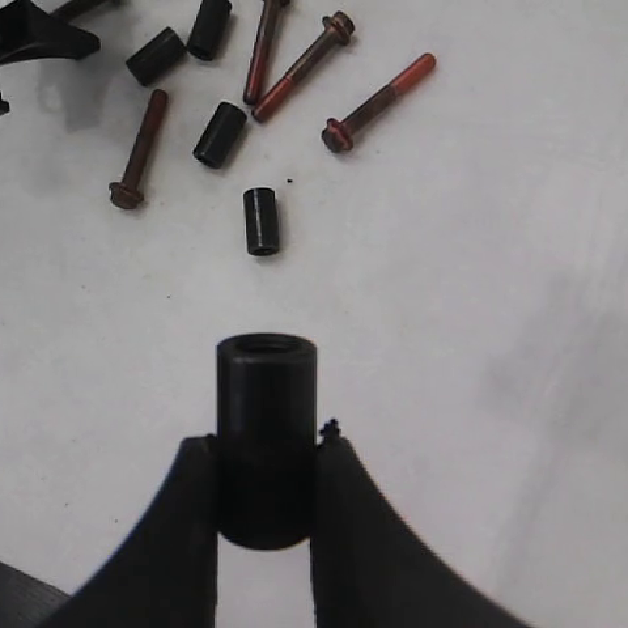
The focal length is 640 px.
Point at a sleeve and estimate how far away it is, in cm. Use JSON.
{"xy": [266, 393], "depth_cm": 10.7}
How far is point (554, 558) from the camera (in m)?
0.299
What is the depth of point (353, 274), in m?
0.347
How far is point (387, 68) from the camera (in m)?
0.370
